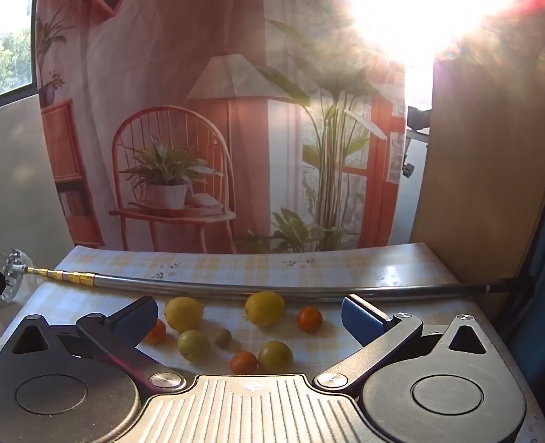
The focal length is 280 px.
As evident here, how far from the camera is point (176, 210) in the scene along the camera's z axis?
0.887 m

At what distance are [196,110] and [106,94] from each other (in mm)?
318

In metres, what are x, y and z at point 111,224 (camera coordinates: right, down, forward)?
(-0.596, 0.009, 0.928)

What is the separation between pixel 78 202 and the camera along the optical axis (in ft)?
2.920

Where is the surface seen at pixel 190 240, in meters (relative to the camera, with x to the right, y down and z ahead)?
(-0.279, 0.062, 0.930)

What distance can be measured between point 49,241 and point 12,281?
2.326 feet

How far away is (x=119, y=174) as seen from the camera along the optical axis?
840 mm

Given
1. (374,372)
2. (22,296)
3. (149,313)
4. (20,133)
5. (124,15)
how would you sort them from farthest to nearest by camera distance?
(20,133), (124,15), (22,296), (149,313), (374,372)

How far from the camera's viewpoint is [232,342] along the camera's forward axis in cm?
40.0

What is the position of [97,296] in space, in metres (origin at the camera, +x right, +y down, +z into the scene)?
(-0.346, 0.148, 0.470)

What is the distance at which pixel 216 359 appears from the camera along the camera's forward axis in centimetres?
37.1

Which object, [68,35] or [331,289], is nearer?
[331,289]

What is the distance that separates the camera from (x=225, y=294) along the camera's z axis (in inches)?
18.53

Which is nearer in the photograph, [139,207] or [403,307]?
[403,307]

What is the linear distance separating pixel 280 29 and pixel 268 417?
783mm

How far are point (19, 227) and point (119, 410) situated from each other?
4.804ft

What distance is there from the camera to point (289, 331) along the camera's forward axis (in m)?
0.422

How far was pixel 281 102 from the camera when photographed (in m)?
0.711

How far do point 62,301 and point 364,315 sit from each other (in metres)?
0.585

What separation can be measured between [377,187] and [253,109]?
415 mm

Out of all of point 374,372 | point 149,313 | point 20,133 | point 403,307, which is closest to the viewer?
point 374,372

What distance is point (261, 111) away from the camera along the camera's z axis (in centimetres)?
72.7

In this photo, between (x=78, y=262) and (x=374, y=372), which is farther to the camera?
(x=78, y=262)
